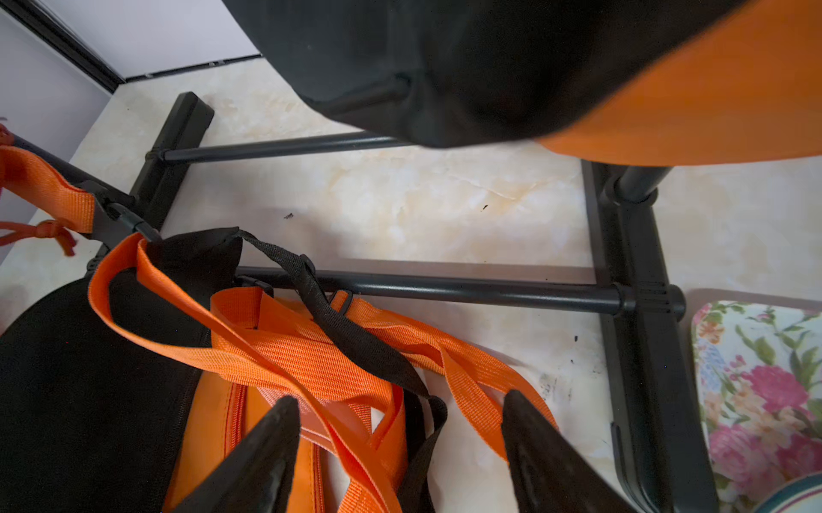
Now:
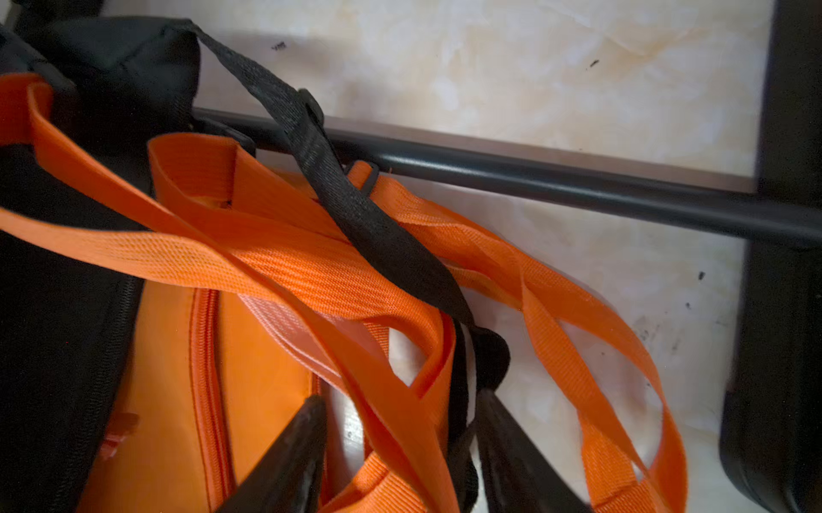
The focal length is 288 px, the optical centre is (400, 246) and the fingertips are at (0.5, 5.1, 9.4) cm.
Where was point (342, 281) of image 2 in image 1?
[330, 372]
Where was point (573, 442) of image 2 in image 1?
[512, 486]
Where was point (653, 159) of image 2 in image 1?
[531, 263]
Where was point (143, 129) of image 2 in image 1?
[208, 290]
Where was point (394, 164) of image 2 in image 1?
[362, 289]
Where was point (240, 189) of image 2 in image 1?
[263, 318]
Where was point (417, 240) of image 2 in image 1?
[379, 339]
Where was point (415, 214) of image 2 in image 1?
[375, 321]
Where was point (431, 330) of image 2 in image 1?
[388, 398]
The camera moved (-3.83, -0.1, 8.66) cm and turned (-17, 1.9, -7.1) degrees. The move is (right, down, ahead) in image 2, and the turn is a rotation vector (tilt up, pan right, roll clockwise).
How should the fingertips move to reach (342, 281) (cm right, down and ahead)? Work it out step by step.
Match in image 1: (330, 372)
Lens distortion: small
With the camera's turn undone = (330, 372) rotated by (17, -1.9, 7.1) degrees = (316, 271)
Disparity in x = 316 - 342 = -26 px
Pixels from centre = 316 - 400 = -84 px
Depth = (focal length · move right - pixels from centre · move ahead) / disparity = (288 · (-3.83) - (-84) · 8.66) / (-26) = (-1103.04 - (-727.44)) / (-26) = -375.6 / (-26) = 14.4 cm
Right of the camera = (x - centre x) · depth / focal length = (342 - 400) · 14.4 / 288 = -2.9 cm
Down from the camera = (y - centre y) · depth / focal length = (281 - 246) · 14.4 / 288 = 1.8 cm
From the fingertips = (right, down, depth) - fingertips = (-2.9, 1.8, 14.4) - (0.5, 5.1, 9.4) = (-3.4, -3.3, 5.0) cm
Between the fingers? no
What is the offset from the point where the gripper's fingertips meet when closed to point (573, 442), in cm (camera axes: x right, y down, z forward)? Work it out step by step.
Match in image 1: (512, 486)
Lens distortion: small
With the camera's turn undone = (512, 486) rotated by (17, -1.9, 7.1) degrees = (463, 374)
Disparity in x = 463 - 573 = -110 px
Pixels from centre = 463 - 400 = 63 px
Depth = (focal length · move right - pixels from centre · move ahead) / disparity = (288 · (-3.83) - 63 · 8.66) / (-110) = (-1103.04 - 545.58) / (-110) = -1648.62 / (-110) = 15.0 cm
Right of the camera ≈ 9.0 cm
Down from the camera ≈ 9.5 cm
From the fingertips = (right, down, depth) - fingertips = (9.0, 9.5, 15.0) - (0.5, 5.1, 9.4) = (8.5, 4.4, 5.6) cm
Between the fingers? no
